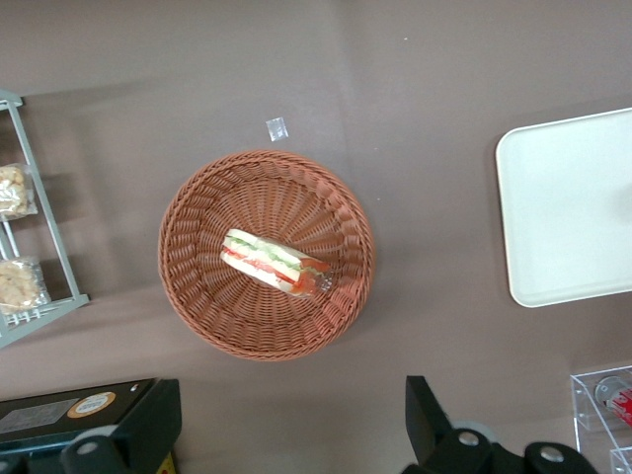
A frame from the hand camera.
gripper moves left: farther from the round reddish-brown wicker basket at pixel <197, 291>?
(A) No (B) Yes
(A) No
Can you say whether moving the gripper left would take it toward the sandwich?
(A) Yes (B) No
(A) Yes
